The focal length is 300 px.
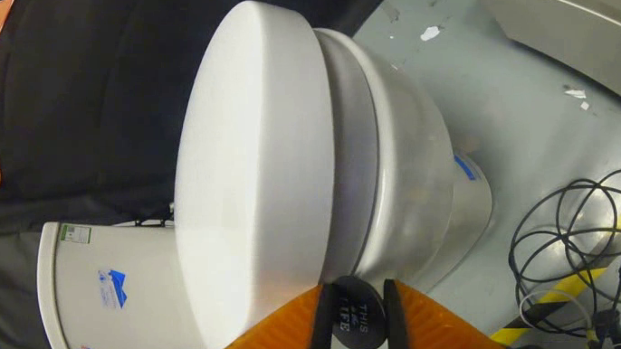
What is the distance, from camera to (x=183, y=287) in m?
0.45

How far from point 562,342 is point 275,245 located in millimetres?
492

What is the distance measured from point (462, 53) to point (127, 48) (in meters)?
0.82

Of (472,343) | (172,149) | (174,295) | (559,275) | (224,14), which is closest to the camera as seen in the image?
(472,343)

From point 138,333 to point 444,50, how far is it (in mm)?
853

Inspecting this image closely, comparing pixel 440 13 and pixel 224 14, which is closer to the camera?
pixel 440 13

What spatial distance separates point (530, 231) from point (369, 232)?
38.9 cm

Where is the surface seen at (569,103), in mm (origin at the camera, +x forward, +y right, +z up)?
(331, 413, 136)

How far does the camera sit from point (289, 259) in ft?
0.44

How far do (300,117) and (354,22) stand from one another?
801mm

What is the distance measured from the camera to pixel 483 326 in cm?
39.3

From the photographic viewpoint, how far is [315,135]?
0.13m

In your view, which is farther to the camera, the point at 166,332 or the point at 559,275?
the point at 166,332

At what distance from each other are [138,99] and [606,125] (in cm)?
109.0

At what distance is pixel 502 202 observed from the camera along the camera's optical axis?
41.6 centimetres

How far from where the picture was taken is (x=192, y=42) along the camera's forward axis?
677 millimetres

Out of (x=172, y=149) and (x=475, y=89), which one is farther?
(x=172, y=149)

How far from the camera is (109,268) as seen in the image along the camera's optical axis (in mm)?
423

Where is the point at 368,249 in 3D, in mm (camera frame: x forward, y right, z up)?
(153, 31, -46)

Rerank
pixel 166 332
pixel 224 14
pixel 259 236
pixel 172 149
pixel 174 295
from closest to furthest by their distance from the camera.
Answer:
pixel 259 236 < pixel 166 332 < pixel 174 295 < pixel 224 14 < pixel 172 149

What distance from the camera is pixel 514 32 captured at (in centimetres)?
33.9

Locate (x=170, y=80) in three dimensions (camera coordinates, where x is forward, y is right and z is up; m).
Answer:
(0.744, -0.409, 0.303)

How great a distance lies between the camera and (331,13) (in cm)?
71.7
